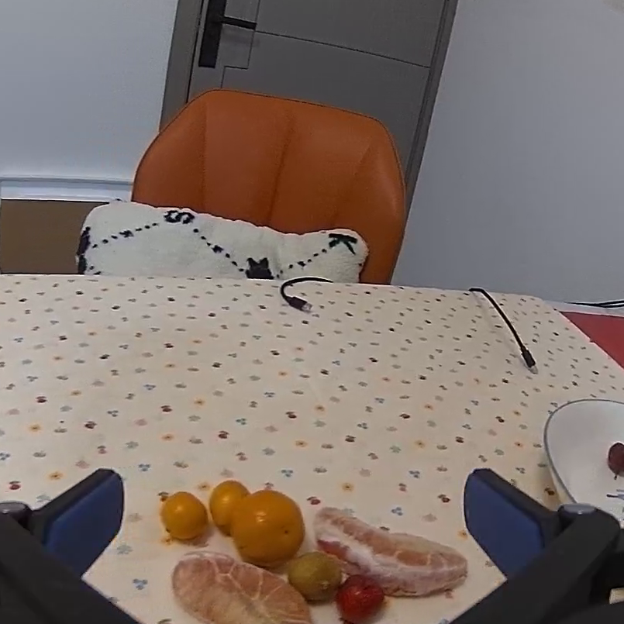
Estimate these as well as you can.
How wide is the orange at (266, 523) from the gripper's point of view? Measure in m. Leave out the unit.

0.037

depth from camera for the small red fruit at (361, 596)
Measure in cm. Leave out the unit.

26.3

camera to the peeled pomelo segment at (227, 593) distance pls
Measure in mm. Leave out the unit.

254

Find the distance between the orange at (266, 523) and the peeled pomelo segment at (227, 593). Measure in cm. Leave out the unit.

4.1

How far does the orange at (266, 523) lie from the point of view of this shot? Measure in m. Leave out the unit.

0.278

